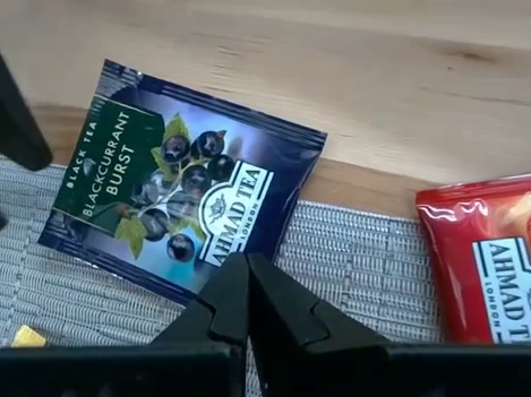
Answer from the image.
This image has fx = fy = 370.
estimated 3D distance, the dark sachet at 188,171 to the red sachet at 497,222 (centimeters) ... 8.2
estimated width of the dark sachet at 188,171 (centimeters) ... 7.1
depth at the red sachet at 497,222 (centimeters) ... 9.0
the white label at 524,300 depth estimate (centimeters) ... 8.6
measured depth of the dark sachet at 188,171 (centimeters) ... 11.0
